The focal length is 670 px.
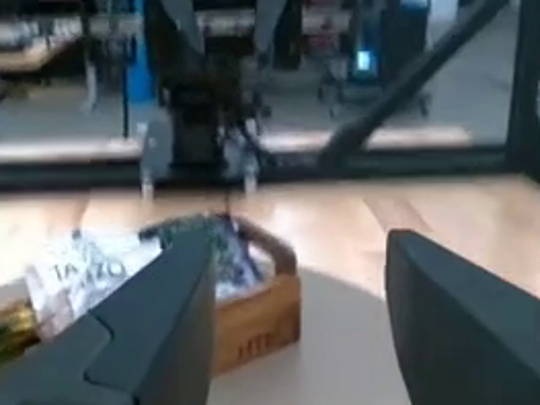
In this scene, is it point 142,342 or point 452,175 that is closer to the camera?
point 142,342

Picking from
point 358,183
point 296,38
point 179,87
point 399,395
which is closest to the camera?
point 399,395

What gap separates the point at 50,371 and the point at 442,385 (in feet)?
0.162

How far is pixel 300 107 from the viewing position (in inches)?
160.69

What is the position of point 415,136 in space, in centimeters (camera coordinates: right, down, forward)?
(18.1, -8.3, 83.5)

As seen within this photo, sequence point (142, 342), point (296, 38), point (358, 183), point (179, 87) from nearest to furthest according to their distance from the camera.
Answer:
1. point (142, 342)
2. point (296, 38)
3. point (179, 87)
4. point (358, 183)

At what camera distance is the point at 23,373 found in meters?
0.062

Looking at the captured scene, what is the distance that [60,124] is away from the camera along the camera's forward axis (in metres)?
3.478

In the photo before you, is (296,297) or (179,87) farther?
(179,87)

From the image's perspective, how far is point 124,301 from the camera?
78 mm

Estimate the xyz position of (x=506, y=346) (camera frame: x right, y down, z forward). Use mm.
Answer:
(24, 15, 70)

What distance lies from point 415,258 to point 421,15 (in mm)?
4335

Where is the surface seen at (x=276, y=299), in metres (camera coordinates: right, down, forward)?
(0.003, 0.061, 0.431)

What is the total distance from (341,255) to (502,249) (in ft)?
0.458

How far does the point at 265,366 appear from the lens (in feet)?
1.398

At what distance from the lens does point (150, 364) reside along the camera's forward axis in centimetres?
6.4

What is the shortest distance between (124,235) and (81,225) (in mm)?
216

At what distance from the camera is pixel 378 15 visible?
165.49 inches

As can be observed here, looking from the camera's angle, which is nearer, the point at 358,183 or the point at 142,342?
the point at 142,342

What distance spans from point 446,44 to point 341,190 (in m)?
0.186

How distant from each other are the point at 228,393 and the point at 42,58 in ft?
5.550

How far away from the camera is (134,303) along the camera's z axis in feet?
0.253

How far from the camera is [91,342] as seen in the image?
0.068 metres
